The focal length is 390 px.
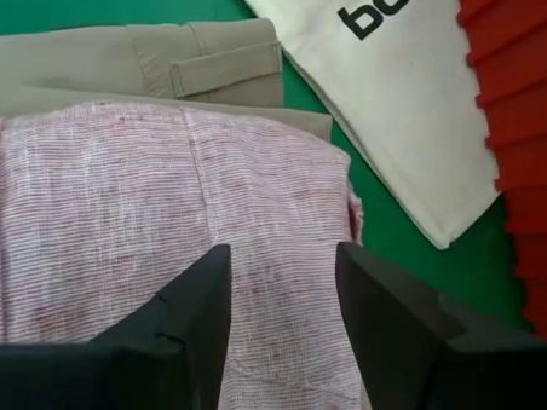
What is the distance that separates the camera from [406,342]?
70 mm

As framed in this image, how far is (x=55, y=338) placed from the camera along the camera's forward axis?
0.095 m

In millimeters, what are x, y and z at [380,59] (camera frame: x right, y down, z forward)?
(76, -104, 287)

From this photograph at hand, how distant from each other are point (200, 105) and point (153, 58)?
0.031 m

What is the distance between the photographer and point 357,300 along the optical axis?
9.1 cm

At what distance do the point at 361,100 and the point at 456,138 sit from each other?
7.9 centimetres

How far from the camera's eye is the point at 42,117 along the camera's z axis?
0.115 m

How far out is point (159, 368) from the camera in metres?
0.045

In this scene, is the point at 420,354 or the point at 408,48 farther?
the point at 408,48

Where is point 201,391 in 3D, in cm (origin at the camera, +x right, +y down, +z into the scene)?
(-1.3, 3.3, 6.8)

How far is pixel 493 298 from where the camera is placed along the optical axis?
303 mm

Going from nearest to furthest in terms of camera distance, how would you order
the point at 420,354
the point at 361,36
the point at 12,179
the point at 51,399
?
the point at 51,399 → the point at 420,354 → the point at 12,179 → the point at 361,36

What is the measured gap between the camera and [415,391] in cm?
6.8

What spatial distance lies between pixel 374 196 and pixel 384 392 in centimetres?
21.3

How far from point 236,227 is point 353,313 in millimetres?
45

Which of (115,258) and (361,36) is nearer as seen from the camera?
(115,258)

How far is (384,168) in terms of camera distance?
0.282 meters

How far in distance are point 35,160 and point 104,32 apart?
0.092 m

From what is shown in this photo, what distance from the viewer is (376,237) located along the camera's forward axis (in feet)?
0.920

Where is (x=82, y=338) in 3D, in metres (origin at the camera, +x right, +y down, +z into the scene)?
(-0.050, 0.035, 0.098)

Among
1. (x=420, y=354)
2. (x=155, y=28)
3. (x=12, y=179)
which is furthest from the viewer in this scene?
(x=155, y=28)

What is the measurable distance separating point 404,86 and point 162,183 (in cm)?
23.0

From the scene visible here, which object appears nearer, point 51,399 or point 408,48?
point 51,399
